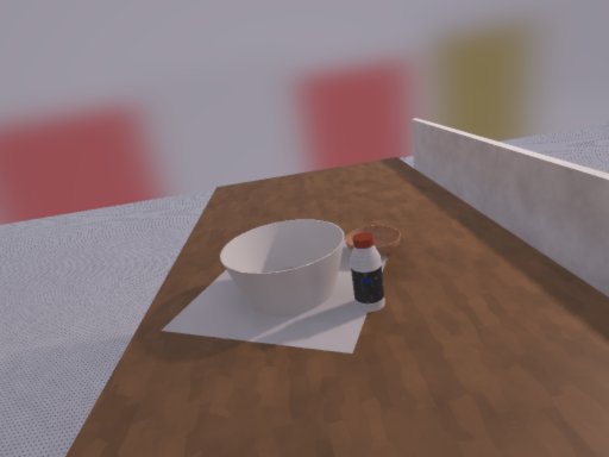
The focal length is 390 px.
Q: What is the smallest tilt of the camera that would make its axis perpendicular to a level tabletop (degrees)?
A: 69
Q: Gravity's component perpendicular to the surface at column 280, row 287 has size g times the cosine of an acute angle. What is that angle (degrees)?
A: 74
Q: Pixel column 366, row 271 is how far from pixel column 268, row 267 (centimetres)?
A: 24.5
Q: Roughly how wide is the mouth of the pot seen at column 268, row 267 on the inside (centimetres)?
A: 20.6
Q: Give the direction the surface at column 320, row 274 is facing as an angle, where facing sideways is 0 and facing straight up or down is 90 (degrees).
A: 16
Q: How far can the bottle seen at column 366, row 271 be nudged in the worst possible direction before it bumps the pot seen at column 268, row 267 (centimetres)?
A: 2.3
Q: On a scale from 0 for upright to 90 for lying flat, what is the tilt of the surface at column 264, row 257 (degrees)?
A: 16
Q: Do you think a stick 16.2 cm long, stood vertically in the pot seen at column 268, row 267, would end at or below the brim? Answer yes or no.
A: no
